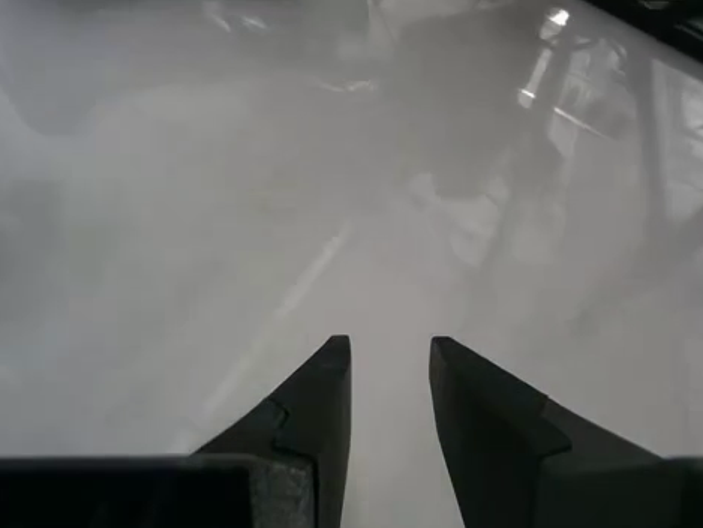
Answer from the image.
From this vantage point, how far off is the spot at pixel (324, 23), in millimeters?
The spot at pixel (324, 23) sits 296 mm from the camera.
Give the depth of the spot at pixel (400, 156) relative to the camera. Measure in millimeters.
The camera is separated from the spot at pixel (400, 156) by 238 mm.
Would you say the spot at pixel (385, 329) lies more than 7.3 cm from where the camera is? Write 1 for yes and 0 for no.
1
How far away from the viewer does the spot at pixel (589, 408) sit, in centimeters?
The spot at pixel (589, 408) sits 17.9 cm from the camera.
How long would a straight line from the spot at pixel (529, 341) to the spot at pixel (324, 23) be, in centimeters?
Taking depth into account, the spot at pixel (529, 341) and the spot at pixel (324, 23) are 22.3 cm apart.
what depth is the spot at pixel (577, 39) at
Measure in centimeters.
The spot at pixel (577, 39) is at a depth of 45.0 cm.
